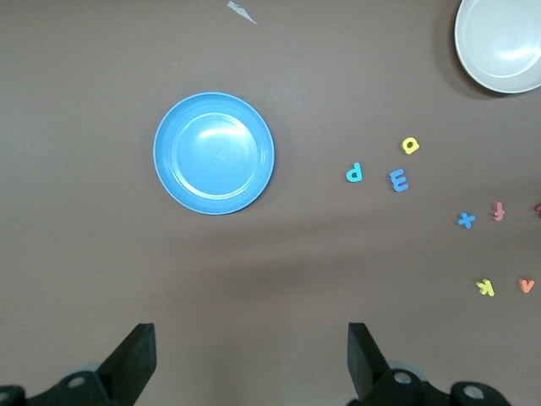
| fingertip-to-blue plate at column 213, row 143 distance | 0.431 metres. |
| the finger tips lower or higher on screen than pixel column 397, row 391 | Higher. |
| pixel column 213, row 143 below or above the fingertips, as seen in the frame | Above. |
